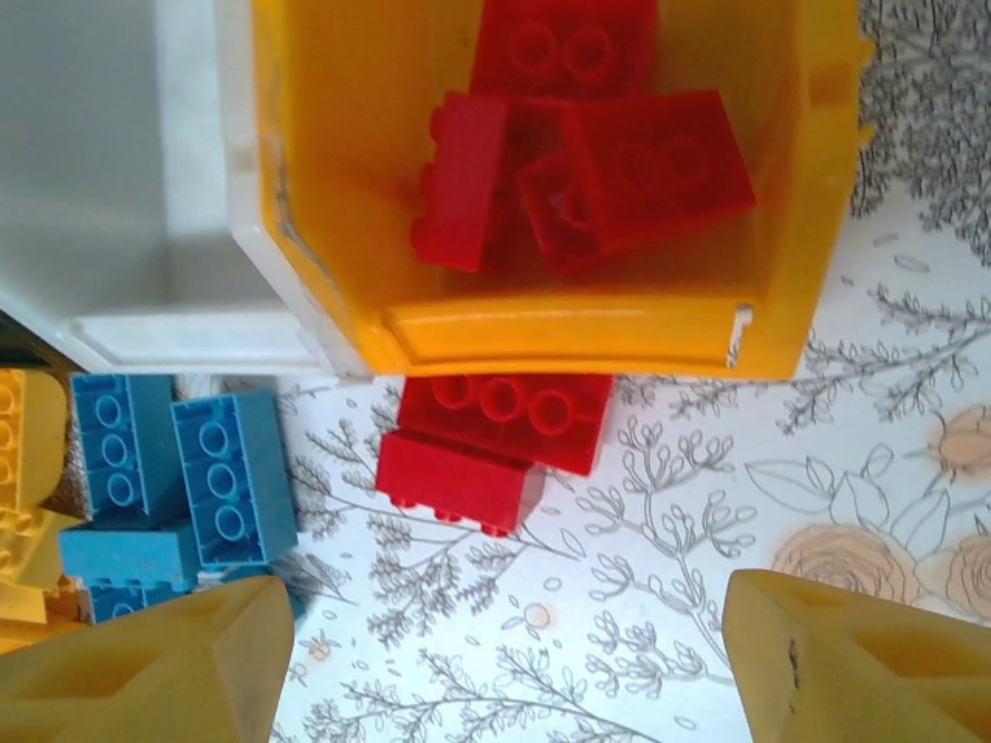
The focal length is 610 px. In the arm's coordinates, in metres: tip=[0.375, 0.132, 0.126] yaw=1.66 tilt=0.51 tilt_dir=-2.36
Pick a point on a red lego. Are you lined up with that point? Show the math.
Red lego: pixel (486, 488)
Spot straight below the gripper: (617, 460)
Gap right in the picture ≈ -0.034 m
Gap up in the picture ≈ -0.004 m
Picture right, in the arm's axes = (cos(yaw), sin(yaw)) = (cos(1.66), sin(1.66)) = (-0.089, 0.996)
Picture up, in the arm's axes = (-sin(yaw), cos(yaw)) = (-0.996, -0.089)
Move = gap right × picture right + gap up × picture up = -0.034 × (-0.089, 0.996) + (-0.004) × (-0.996, -0.089) = (0.007, -0.034) m
Target = tip + move = (0.375, 0.132) + (0.007, -0.034) = (0.382, 0.098) m
Length of the move = √(0.007² + (-0.034)²) = 0.035 m
Lined up (within 0.02 m)? 0.035 ≥ 0.02, so no
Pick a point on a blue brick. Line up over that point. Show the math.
Blue brick: pixel (228, 437)
Spot straight below the gripper: (617, 460)
Gap right in the picture ≈ -0.137 m
Gap up in the picture ≈ 0.005 m
Picture right, in the arm's axes = (cos(yaw), sin(yaw)) = (cos(1.66), sin(1.66)) = (-0.089, 0.996)
Picture up, in the arm's axes = (-sin(yaw), cos(yaw)) = (-0.996, -0.089)
Move = gap right × picture right + gap up × picture up = -0.137 × (-0.089, 0.996) + 0.005 × (-0.996, -0.089) = (0.007, -0.137) m
Target = tip + move = (0.375, 0.132) + (0.007, -0.137) = (0.382, -0.005) m
Length of the move = √(0.007² + (-0.137)²) = 0.137 m
Already lined up (within 0.02 m)? 0.137 ≥ 0.02, so no
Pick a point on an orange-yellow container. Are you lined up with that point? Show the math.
Orange-yellow container: pixel (352, 76)
Spot straight below the gripper: (617, 460)
Gap right in the picture ≈ -0.061 m
Gap up in the picture ≈ 0.111 m
Picture right, in the arm's axes = (cos(yaw), sin(yaw)) = (cos(1.66), sin(1.66)) = (-0.089, 0.996)
Picture up, in the arm's axes = (-sin(yaw), cos(yaw)) = (-0.996, -0.089)
Move = gap right × picture right + gap up × picture up = -0.061 × (-0.089, 0.996) + 0.111 × (-0.996, -0.089) = (-0.105, -0.071) m
Target = tip + move = (0.375, 0.132) + (-0.105, -0.071) = (0.270, 0.061) m
Length of the move = √((-0.105)² + (-0.071)²) = 0.127 m
Lined up (within 0.02 m)? 0.127 ≥ 0.02, so no
